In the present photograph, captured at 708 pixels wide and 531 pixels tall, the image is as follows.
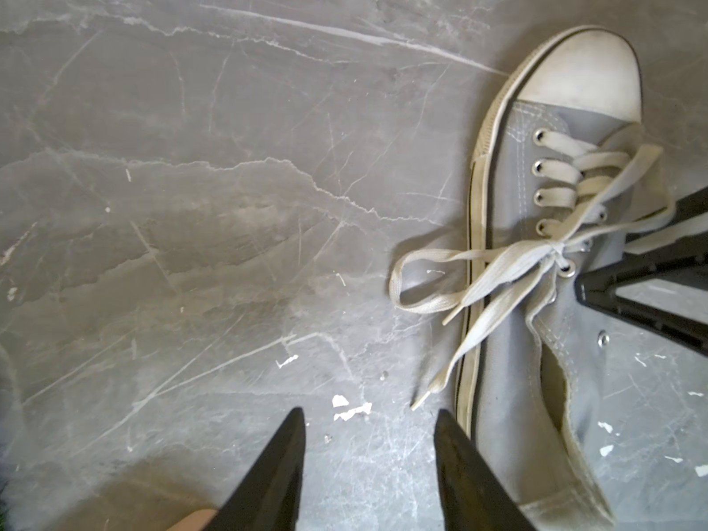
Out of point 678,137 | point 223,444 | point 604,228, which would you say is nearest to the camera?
point 604,228

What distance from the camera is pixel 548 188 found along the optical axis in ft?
0.59

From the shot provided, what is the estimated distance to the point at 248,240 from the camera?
0.19m

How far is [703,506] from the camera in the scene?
0.19m

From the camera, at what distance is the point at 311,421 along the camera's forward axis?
0.597 feet

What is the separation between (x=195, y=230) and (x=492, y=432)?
21.4 cm

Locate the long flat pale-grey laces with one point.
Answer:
(556, 251)

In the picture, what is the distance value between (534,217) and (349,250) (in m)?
0.12

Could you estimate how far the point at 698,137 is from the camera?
0.660 ft

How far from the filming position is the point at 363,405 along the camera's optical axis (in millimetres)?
184

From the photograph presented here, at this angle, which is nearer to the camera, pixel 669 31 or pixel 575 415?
pixel 575 415

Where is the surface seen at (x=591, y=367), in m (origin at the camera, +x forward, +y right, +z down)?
(0.179, 0.147, 0.059)

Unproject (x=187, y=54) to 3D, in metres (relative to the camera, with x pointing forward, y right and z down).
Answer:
(0.192, -0.106, -0.127)

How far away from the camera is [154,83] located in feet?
0.62

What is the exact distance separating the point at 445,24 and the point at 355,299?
0.19 meters

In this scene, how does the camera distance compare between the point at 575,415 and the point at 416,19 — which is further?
the point at 416,19

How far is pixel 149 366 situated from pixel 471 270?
20.2 cm

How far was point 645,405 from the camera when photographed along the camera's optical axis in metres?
0.19

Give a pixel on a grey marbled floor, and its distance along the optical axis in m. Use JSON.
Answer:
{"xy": [146, 230], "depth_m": 0.184}
